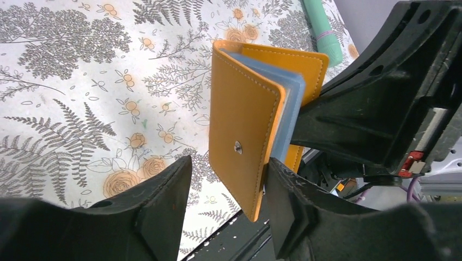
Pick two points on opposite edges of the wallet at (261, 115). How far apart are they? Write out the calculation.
True span ~ 11.8 cm
Edges: (248, 217), (271, 46)
Span in pixels = sqrt((271 - 248)**2 + (217 - 46)**2) = 173 px
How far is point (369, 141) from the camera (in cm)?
16.2
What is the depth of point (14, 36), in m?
0.243
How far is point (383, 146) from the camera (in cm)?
15.5
